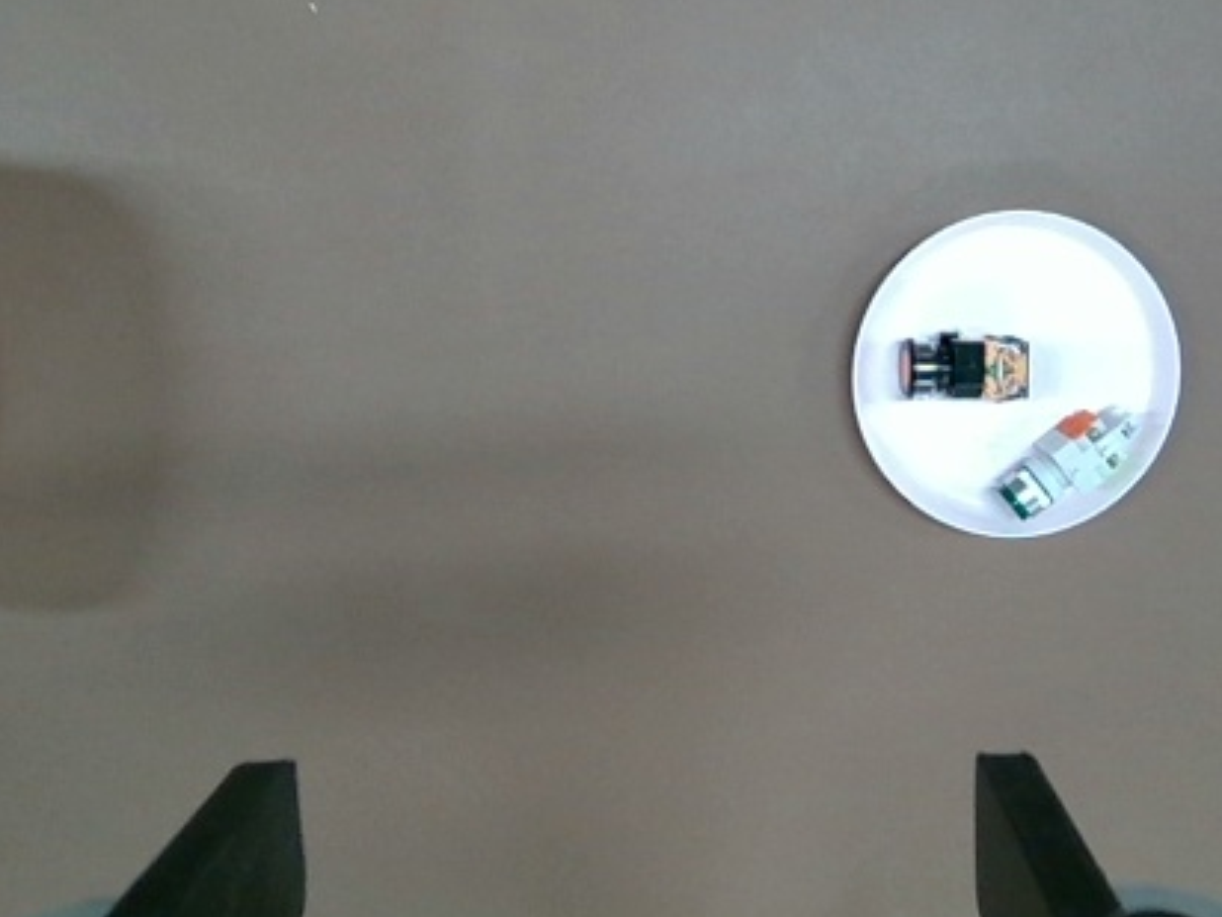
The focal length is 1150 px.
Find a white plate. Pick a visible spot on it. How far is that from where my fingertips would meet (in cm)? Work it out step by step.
Where the fingertips would meet: pixel (636, 778), depth ~ 16.4 cm
White plate: pixel (1045, 280), depth ~ 64.9 cm
Ahead = object depth - fingertip depth = 64.9 - 16.4 = 48.5 cm
Right of the fingertips ~ 19.9 cm
Down from the fingertips ~ -10.5 cm
Distance = sqrt(ahead**2 + right**2 + down**2) = sqrt(48.5**2 + 19.9**2 + (-10.5)**2) = 53.5 cm
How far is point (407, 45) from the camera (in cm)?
63.8
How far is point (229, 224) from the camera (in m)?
0.65
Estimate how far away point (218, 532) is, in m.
0.66
